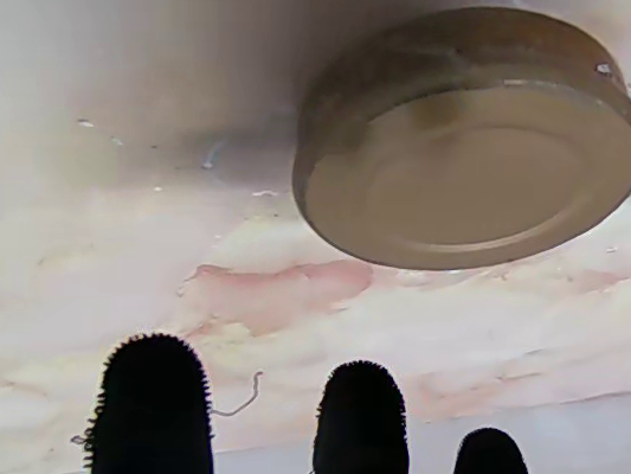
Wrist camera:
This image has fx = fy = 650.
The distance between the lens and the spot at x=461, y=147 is 0.138 metres.
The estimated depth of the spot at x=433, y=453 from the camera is 0.444 metres.
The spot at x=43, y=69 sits 0.147 metres from the camera.
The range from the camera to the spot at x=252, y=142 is 0.167 metres.
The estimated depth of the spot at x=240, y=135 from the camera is 0.165 metres.
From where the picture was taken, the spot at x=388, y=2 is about 0.131 metres away.
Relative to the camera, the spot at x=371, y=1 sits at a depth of 0.131 metres.
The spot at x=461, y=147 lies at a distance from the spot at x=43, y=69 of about 0.084 metres.
